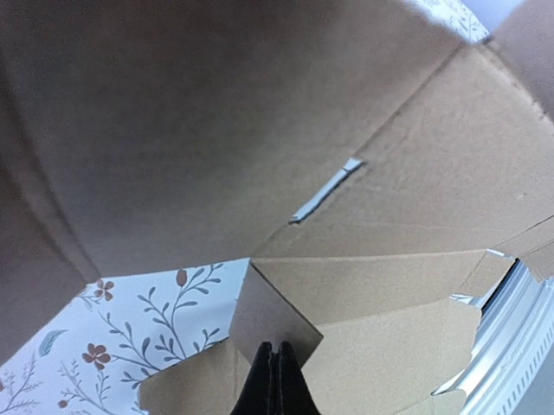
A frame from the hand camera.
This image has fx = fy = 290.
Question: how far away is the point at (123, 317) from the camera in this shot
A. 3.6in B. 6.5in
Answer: B. 6.5in

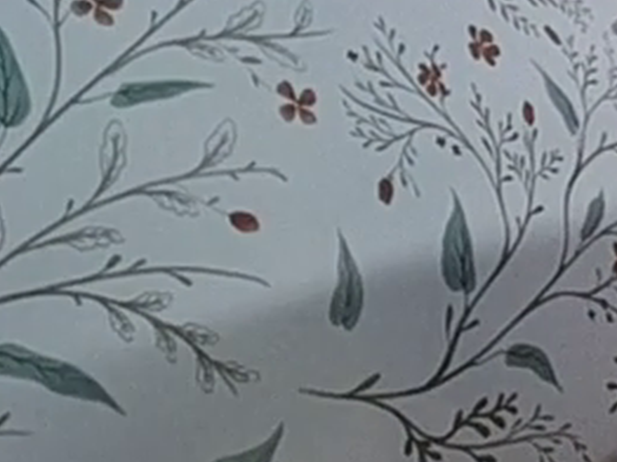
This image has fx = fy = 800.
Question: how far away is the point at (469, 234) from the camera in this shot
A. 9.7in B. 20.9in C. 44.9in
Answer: A. 9.7in

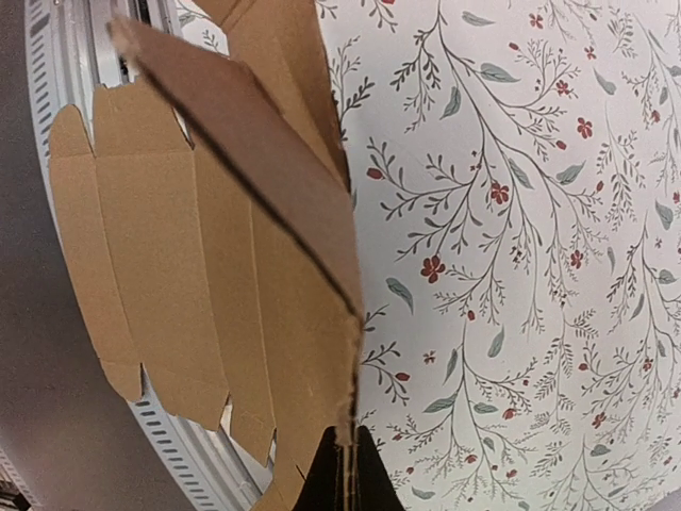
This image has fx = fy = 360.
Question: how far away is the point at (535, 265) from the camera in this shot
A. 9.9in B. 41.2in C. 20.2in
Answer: A. 9.9in

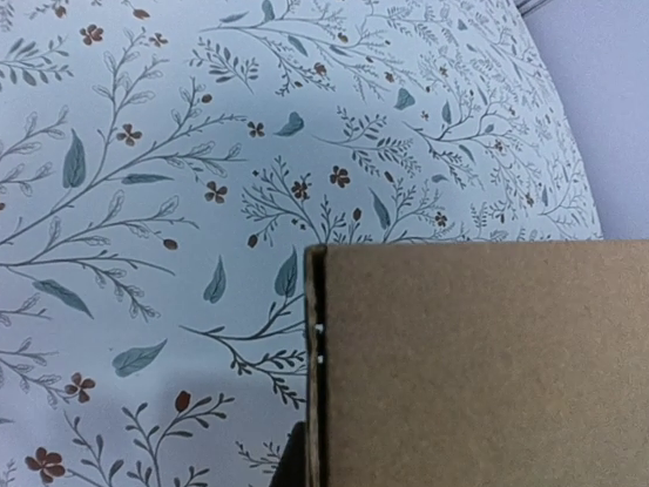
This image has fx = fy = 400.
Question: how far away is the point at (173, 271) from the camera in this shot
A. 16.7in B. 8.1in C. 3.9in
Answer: B. 8.1in

